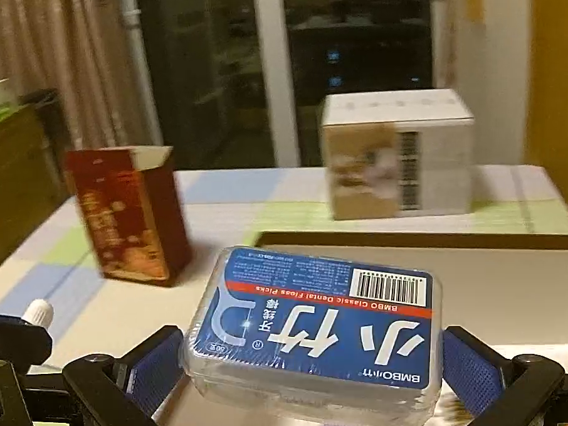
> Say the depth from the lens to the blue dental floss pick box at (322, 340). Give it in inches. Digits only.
5.0
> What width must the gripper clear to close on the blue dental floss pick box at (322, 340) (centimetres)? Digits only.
4.9
